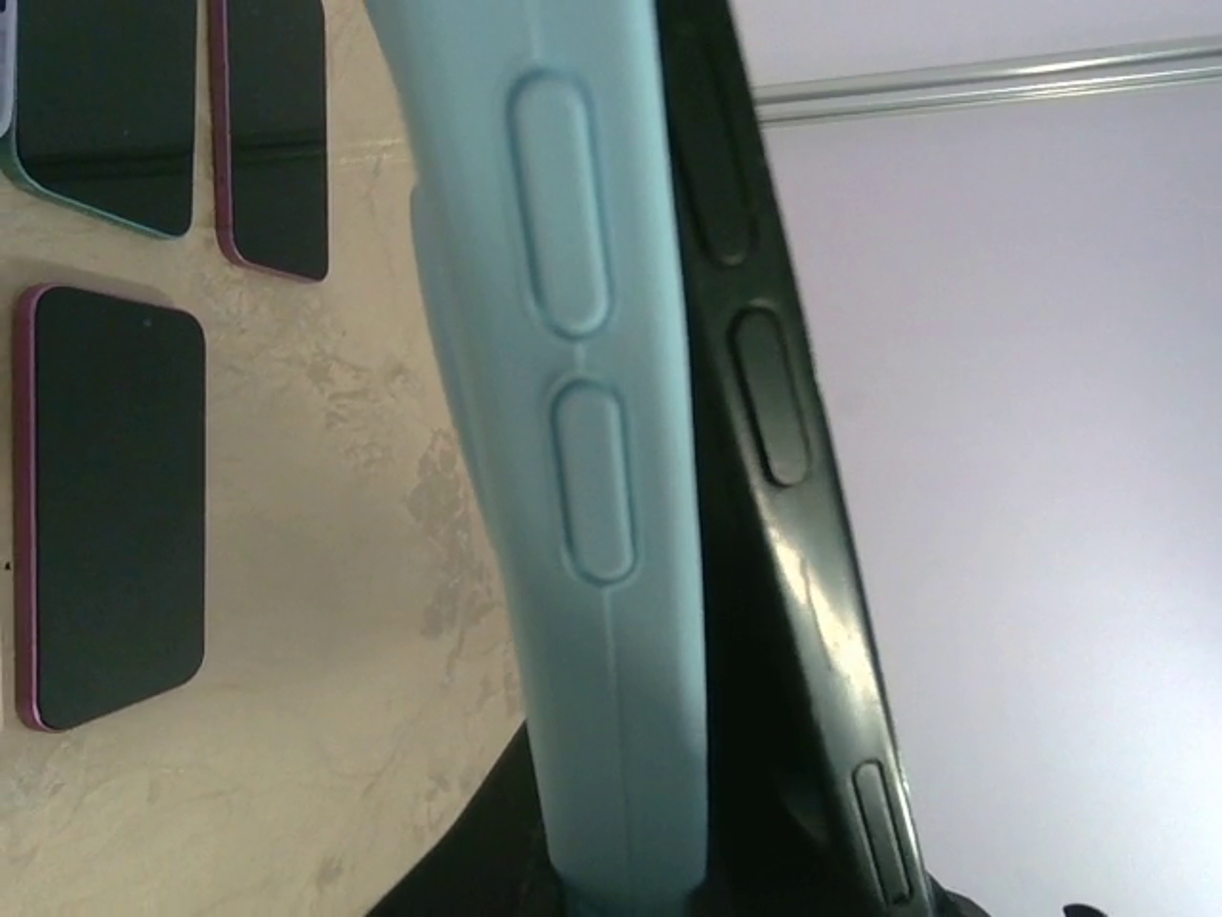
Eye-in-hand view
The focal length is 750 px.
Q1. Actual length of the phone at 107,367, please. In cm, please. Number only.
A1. 14.4

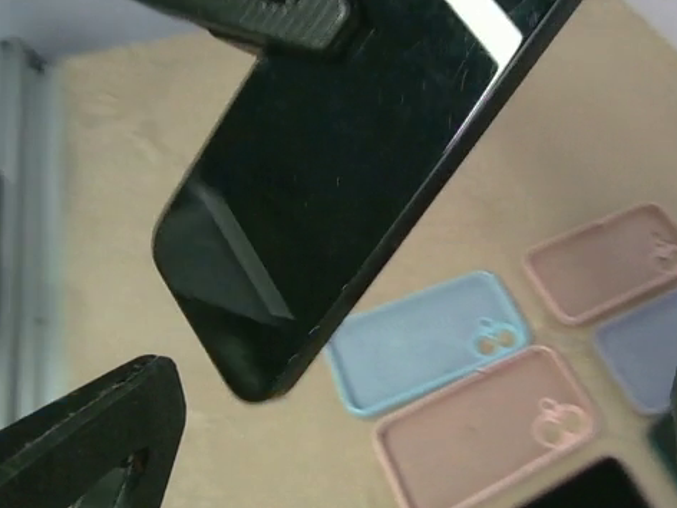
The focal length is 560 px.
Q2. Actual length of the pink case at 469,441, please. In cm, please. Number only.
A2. 15.5

